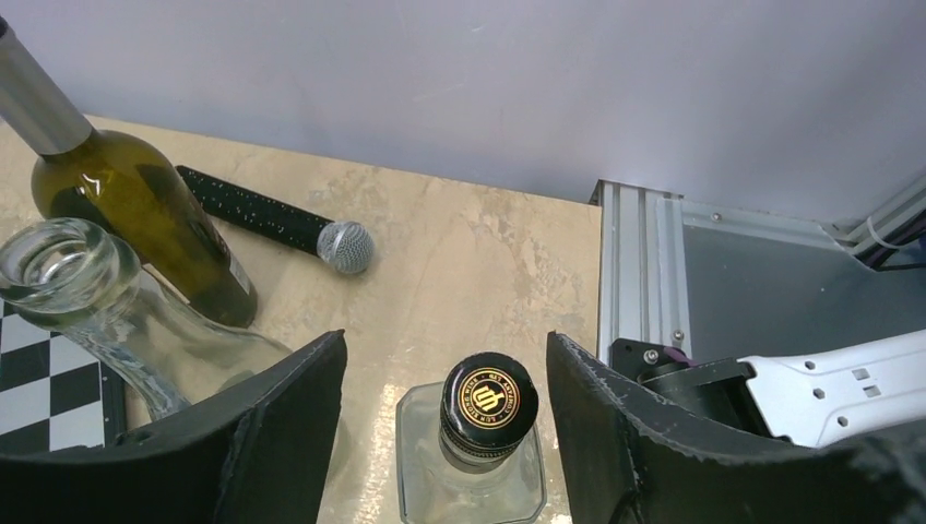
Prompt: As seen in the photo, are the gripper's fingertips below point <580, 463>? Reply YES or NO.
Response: NO

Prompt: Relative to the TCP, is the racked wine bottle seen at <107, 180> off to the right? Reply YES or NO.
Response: NO

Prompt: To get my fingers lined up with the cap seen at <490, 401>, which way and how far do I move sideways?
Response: 1.4 centimetres right

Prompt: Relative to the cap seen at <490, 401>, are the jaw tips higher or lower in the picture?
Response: higher

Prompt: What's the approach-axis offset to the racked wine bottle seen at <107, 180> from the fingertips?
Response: 13.0 centimetres

